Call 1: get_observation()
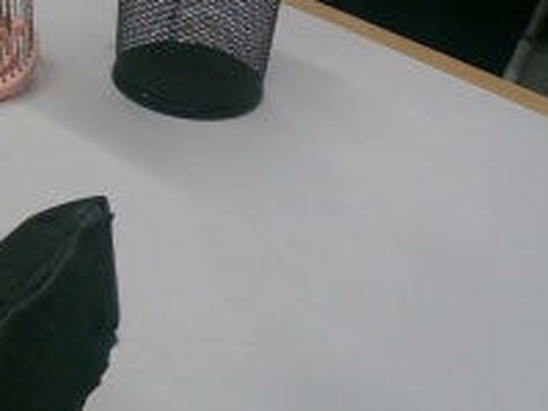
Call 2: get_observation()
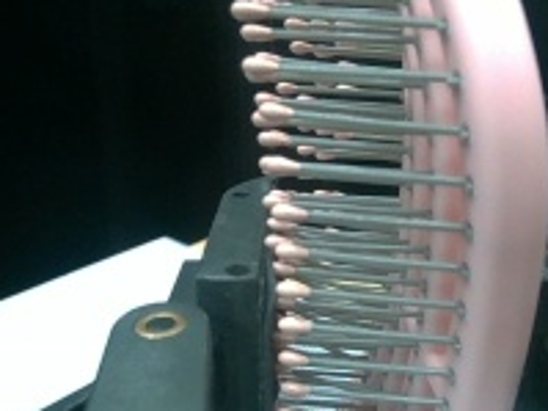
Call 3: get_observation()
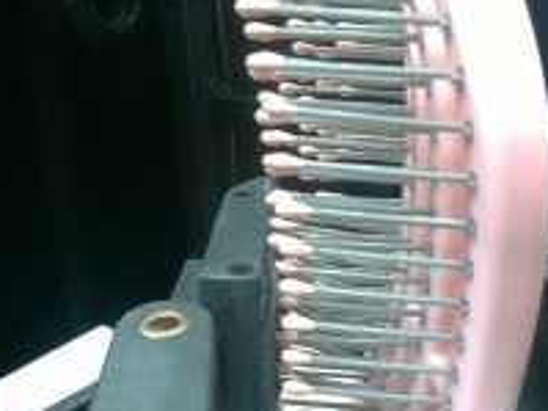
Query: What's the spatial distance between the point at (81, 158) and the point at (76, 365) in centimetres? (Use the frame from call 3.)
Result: 85.9 centimetres
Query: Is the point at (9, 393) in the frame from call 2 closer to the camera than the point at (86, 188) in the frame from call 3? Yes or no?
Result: Yes
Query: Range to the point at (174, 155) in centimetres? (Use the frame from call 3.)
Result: 148.3 centimetres
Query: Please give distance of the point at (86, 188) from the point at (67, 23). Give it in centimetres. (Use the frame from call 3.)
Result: 35.2 centimetres
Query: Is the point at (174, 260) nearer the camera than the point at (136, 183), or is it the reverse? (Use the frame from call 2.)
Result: The point at (174, 260)
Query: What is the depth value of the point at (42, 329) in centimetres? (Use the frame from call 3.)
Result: 134.1 centimetres
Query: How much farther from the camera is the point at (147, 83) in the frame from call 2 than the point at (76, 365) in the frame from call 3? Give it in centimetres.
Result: 89.7 centimetres
